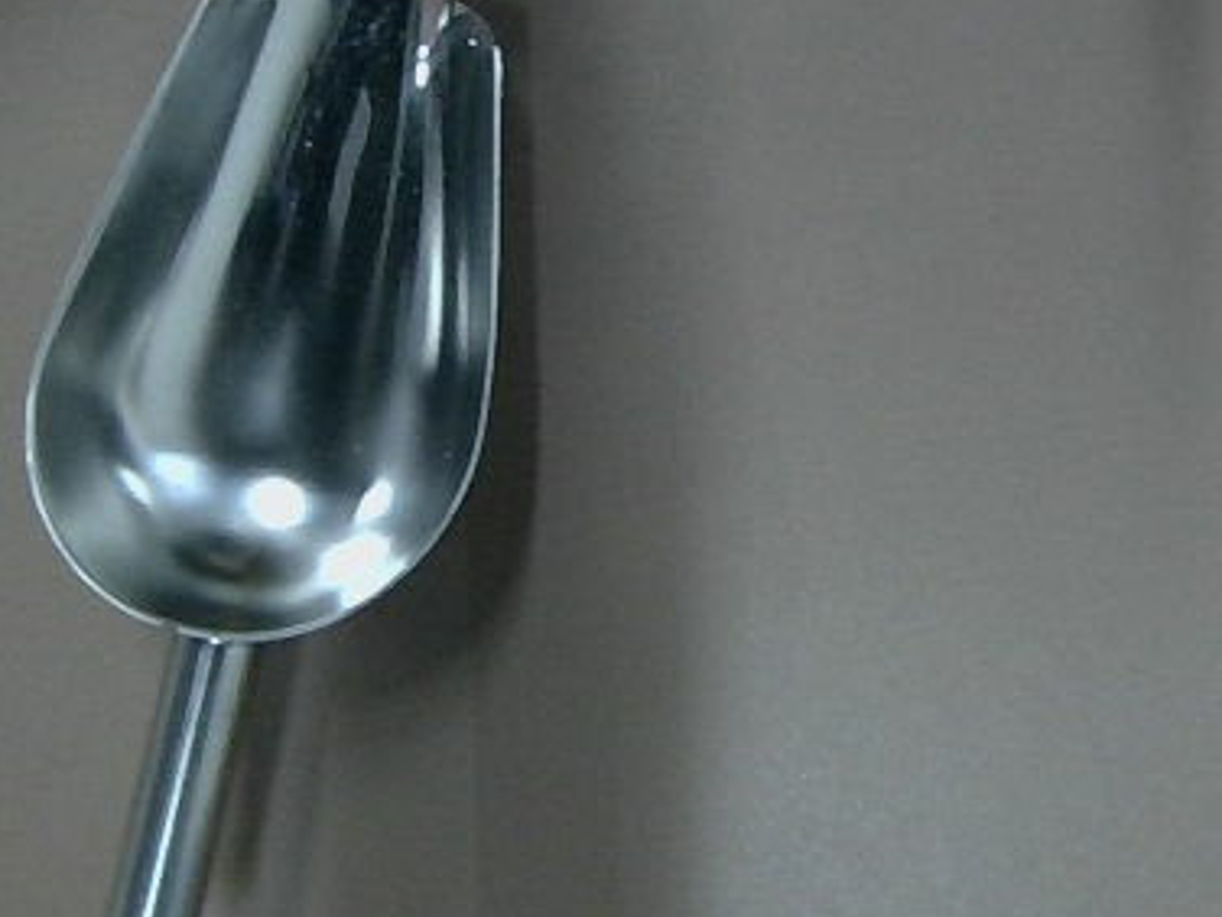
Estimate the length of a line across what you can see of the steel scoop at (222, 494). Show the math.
True size ≈ 7.6 cm
Opposite edges: (26, 405), (405, 577)
Size in the image = √((405 - 26)² + (577 - 405)²) = 416 px
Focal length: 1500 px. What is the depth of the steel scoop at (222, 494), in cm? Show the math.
Distance = focal length · true size / size in the image = 1500 · 7.6 / 416 = 27.4 cm
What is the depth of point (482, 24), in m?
0.301
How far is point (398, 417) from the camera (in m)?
0.279
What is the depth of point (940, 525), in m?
0.300
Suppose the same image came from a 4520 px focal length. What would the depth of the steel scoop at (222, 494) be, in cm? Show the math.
Distance = focal length · true size / size in the image = 4520 · 7.6 / 416 = 82.6 cm
